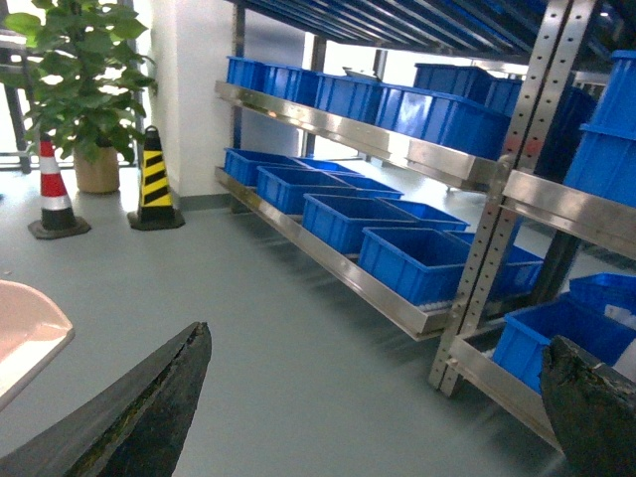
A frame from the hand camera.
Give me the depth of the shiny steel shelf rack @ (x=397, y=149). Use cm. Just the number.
137.6
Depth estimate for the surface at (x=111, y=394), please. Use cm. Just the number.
7.6
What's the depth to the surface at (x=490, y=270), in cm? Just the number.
132.0
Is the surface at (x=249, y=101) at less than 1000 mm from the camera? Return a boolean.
false
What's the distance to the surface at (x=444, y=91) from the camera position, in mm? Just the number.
1847
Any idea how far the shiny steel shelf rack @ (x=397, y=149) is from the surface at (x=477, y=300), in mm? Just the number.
590
